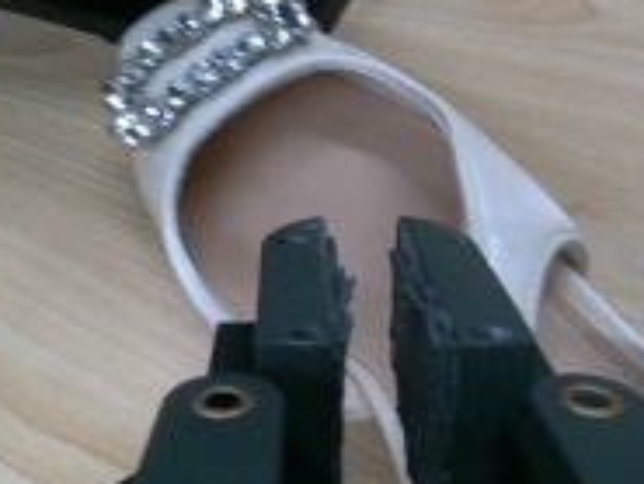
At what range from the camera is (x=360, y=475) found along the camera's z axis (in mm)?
174

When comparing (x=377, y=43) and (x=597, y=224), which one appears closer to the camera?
(x=597, y=224)

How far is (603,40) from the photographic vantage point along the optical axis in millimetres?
215

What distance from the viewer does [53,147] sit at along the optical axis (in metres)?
0.245

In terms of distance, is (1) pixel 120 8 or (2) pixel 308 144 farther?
(1) pixel 120 8

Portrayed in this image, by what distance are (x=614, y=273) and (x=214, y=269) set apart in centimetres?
10.0

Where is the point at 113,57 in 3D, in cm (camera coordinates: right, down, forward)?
(-7.2, -6.4, 25.9)

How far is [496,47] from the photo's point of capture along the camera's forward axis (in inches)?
8.77

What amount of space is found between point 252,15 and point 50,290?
0.099 metres

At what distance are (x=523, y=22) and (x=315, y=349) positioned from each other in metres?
0.177

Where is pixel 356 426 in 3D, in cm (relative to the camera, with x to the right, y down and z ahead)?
(0.8, 4.4, 17.9)

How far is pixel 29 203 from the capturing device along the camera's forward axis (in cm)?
23.7

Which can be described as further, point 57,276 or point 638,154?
point 57,276

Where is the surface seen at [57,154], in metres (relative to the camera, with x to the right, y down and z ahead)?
(-0.086, -0.028, 0.244)

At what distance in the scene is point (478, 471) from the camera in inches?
2.96

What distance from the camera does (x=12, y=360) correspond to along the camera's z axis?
0.211 metres

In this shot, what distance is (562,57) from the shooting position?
0.708 feet

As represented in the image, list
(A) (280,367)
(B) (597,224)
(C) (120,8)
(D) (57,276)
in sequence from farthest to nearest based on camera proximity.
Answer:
(C) (120,8), (D) (57,276), (B) (597,224), (A) (280,367)

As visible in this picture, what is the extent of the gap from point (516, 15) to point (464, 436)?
180mm

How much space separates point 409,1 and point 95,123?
108 millimetres

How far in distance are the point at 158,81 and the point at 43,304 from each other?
7.8 centimetres

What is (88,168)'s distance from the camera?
0.237 m

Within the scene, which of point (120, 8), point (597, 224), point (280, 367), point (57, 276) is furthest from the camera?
point (120, 8)
